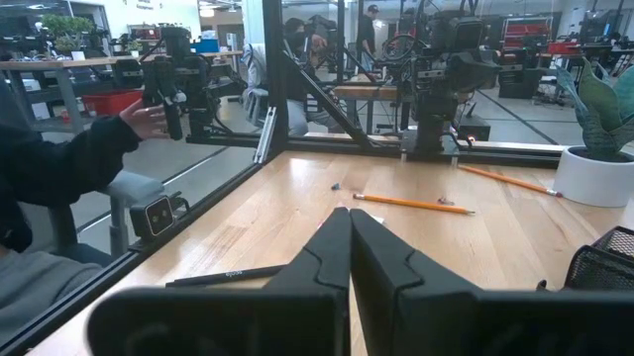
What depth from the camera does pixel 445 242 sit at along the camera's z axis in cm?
42.2

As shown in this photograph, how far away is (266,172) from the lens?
0.674 meters

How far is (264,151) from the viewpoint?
737 millimetres

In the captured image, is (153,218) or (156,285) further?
(153,218)

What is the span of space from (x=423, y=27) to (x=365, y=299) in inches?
25.89

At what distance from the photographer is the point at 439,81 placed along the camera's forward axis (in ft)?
1.778

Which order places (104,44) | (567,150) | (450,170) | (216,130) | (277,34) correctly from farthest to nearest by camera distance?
1. (104,44)
2. (216,130)
3. (277,34)
4. (450,170)
5. (567,150)

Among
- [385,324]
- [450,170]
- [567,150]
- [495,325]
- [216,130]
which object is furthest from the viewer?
[216,130]

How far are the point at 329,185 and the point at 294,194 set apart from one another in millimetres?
73

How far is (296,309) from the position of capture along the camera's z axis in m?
0.035

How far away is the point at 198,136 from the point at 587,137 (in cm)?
84.0

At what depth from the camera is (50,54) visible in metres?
2.677

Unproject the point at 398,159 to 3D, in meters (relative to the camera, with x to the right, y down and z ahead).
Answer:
(0.189, -0.039, 0.733)

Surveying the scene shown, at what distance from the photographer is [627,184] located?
1.609 ft

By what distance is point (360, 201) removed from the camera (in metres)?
0.540

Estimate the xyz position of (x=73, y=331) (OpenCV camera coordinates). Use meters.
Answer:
(-0.227, 0.146, 0.299)

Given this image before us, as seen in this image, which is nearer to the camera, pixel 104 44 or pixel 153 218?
pixel 153 218

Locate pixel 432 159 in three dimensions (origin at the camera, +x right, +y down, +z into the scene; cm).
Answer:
(25.9, -3.8, 71.3)

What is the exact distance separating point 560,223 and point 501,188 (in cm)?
12.5

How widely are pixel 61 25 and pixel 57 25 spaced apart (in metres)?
0.027

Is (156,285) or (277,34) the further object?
(277,34)

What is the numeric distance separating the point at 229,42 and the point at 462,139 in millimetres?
4403

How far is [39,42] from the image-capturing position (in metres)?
2.660
